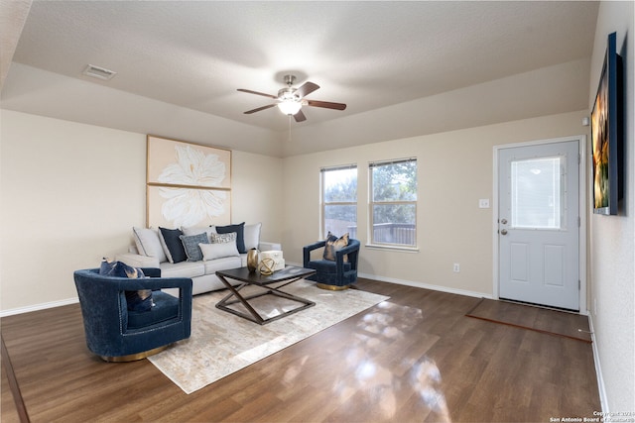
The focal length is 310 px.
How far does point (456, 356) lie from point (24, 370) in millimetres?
3546

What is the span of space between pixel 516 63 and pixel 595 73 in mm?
719

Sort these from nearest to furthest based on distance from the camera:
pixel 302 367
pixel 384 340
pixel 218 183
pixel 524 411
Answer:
1. pixel 524 411
2. pixel 302 367
3. pixel 384 340
4. pixel 218 183

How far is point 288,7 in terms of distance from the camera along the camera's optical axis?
233 cm

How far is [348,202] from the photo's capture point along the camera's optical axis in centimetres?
597

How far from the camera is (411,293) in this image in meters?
4.60

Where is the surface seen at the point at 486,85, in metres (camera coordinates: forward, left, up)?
(3.75, -2.07, 1.54)

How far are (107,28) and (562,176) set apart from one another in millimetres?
5096

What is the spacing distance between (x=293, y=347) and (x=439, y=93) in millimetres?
3598

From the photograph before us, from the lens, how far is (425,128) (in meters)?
4.76

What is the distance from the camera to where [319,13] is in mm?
2406

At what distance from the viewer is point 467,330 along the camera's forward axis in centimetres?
321

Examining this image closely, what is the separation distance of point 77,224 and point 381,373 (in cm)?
431

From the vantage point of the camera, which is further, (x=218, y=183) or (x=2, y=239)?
(x=218, y=183)

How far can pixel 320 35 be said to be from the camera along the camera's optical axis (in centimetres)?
269

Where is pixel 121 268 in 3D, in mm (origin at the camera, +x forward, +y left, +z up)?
(2596, 1660, -488)

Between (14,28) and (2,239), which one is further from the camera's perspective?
(2,239)

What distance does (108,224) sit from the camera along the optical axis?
4445mm

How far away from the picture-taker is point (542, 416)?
6.22 ft

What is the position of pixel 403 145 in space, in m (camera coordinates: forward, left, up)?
(5.17, -1.45, 1.12)

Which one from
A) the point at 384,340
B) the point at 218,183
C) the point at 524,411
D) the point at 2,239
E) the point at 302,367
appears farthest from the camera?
the point at 218,183

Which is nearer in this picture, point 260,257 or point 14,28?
point 14,28

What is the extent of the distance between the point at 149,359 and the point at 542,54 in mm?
4646
